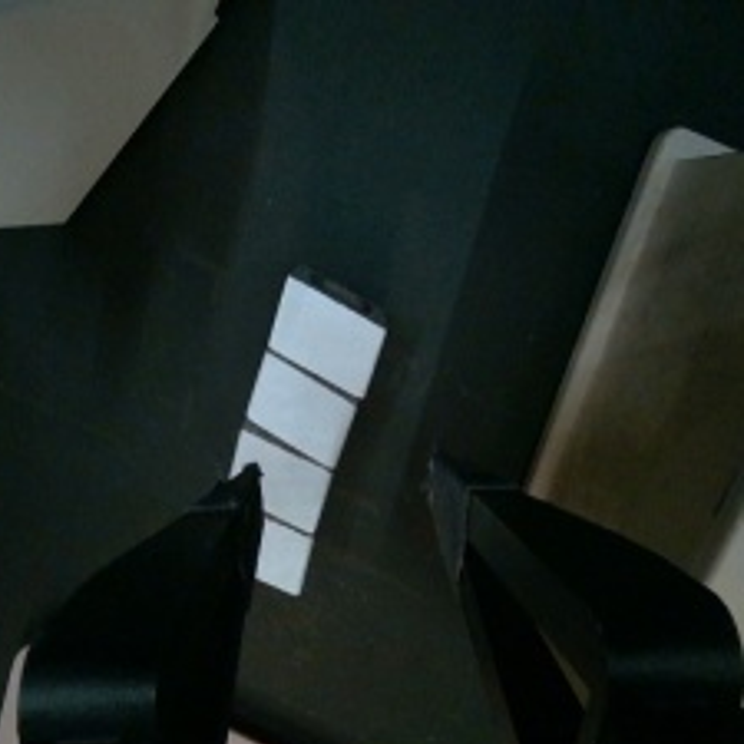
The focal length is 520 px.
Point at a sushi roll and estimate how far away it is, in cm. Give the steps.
Position in the image: (312, 414)
Edges: (250, 415), (341, 446)
Apparent span = √((341 - 250)² + (446 - 415)²) = 96 px
Physical span ≈ 3.5 cm
Depth = focal length · physical span / apparent span = 520 · 3.5 / 96 = 19.0 cm
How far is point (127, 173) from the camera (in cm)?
22.0
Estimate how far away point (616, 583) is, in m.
0.080
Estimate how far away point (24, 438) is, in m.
0.251
